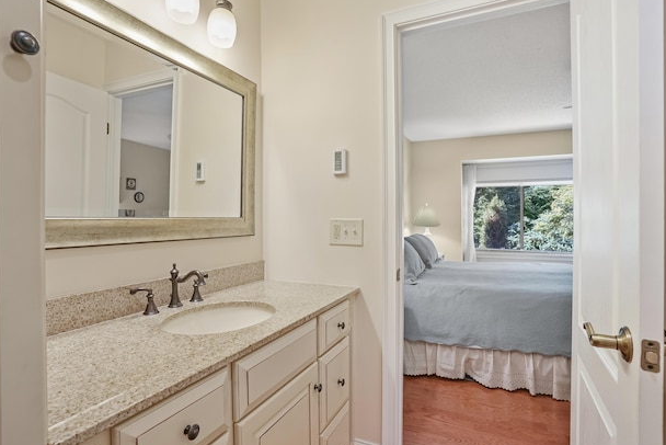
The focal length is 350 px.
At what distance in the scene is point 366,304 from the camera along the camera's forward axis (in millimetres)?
1638

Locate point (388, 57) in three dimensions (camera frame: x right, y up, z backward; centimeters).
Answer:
(25, 73, -156)

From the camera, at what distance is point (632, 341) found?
24.5 inches

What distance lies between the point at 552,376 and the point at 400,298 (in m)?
1.46

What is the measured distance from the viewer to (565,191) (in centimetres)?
514

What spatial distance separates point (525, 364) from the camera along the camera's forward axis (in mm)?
2360

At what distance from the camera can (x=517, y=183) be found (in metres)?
5.29

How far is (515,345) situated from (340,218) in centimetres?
160

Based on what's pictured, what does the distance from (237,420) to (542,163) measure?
551 centimetres

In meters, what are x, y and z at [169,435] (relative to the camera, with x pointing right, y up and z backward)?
(-0.34, -0.44, -0.72)

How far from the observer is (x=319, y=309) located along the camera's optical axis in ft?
4.24

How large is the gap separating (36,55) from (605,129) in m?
1.07

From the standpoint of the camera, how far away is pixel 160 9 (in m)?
1.30

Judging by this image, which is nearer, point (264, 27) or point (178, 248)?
point (178, 248)

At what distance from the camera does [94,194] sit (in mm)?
1105

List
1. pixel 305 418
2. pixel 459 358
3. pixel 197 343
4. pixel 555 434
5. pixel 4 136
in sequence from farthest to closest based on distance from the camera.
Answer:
1. pixel 459 358
2. pixel 555 434
3. pixel 305 418
4. pixel 197 343
5. pixel 4 136

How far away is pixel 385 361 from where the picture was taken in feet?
5.27

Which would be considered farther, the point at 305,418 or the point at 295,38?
the point at 295,38

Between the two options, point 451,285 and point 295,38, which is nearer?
point 295,38

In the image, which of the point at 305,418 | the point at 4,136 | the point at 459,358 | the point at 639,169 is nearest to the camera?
the point at 4,136

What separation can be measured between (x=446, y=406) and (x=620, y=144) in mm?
1984

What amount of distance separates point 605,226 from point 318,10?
1562 millimetres

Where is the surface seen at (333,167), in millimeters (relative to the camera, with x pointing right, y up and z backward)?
(2, 267, -1682)
